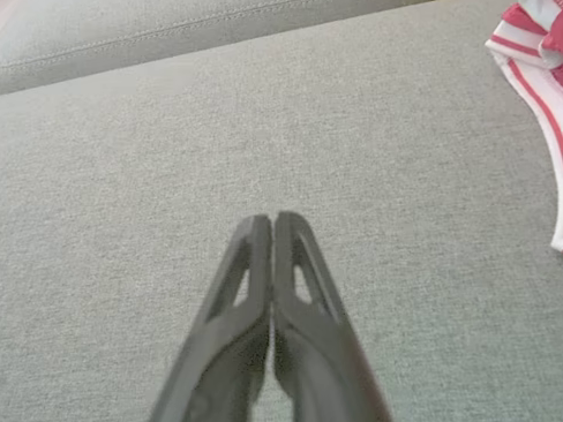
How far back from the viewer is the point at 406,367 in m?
0.212

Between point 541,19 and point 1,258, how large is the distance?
28.6 cm

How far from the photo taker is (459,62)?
34.8 centimetres

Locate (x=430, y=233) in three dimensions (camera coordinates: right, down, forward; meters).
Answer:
(0.065, 0.010, 0.250)

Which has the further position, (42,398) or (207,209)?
(207,209)

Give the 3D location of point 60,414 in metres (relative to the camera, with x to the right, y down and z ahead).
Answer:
(-0.089, 0.082, 0.229)

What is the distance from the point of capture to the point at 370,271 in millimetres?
242

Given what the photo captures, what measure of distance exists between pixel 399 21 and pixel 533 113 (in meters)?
0.169

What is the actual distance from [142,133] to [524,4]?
236 millimetres

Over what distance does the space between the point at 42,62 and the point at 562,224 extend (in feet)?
1.986

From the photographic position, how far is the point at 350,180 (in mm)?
285

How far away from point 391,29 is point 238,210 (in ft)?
0.700

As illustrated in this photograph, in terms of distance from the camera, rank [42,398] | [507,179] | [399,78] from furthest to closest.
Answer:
[399,78] > [507,179] > [42,398]

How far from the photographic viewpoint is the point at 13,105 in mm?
469

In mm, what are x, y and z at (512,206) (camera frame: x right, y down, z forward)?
(101, -2, 252)

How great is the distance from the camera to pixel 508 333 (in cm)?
21.2

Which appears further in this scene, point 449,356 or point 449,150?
point 449,150

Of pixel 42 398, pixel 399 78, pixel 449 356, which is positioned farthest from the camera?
pixel 399 78

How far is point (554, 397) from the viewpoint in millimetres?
195

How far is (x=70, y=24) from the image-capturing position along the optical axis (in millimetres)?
665

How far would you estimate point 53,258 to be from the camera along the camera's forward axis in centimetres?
29.2

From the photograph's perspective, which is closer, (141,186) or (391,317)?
(391,317)
